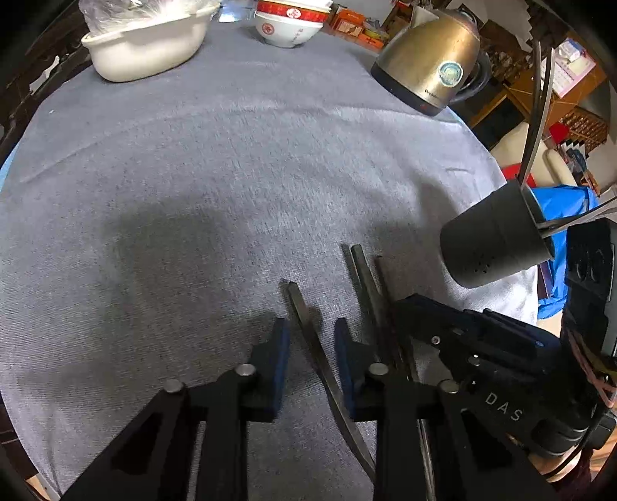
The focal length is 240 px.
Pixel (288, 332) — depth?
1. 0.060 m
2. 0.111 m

2

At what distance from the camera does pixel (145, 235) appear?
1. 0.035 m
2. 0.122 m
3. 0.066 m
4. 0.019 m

2

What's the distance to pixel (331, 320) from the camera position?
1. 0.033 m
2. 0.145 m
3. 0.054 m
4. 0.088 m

2

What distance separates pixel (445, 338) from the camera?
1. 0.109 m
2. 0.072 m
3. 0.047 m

1

